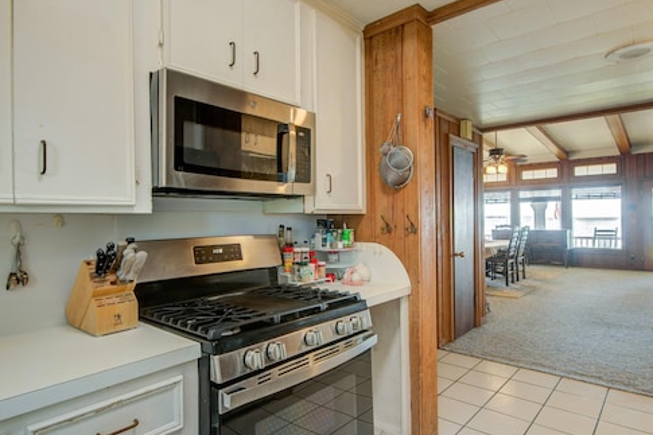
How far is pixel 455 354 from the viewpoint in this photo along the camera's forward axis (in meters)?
3.72

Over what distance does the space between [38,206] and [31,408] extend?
1.95 feet

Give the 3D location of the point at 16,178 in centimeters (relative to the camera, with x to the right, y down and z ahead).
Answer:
(-92, -12, 115)

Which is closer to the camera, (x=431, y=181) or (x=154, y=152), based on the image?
(x=154, y=152)

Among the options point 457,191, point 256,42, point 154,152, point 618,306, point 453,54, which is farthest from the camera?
point 618,306

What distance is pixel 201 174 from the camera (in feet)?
5.02

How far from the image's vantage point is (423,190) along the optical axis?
2.13m

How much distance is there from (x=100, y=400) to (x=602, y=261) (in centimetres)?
1085

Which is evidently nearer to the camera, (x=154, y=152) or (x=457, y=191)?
(x=154, y=152)

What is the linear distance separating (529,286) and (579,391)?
180 inches

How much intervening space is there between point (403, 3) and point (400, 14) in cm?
8

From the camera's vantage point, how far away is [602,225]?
30.3 ft

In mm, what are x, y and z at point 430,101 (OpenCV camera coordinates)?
(605, -673, 2235)

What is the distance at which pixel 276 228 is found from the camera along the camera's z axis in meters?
2.27

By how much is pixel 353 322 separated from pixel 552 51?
8.98ft

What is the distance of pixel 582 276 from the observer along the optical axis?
8089 mm

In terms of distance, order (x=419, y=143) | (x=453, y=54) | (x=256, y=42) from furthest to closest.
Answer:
(x=453, y=54) → (x=419, y=143) → (x=256, y=42)

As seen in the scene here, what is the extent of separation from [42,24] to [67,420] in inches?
45.5

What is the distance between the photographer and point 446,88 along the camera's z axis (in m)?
3.76

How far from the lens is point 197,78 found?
4.93ft

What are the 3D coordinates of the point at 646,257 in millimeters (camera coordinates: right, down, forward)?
(7155, 901, 8526)

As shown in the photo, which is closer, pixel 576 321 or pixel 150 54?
pixel 150 54

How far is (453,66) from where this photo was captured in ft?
10.7
